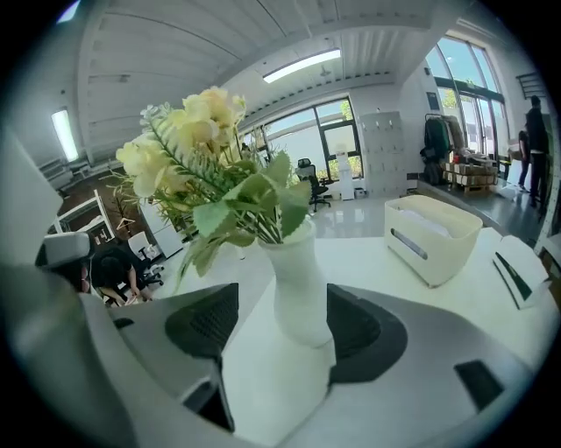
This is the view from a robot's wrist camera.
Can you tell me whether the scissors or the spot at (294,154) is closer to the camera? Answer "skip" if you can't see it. skip
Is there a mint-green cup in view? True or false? False
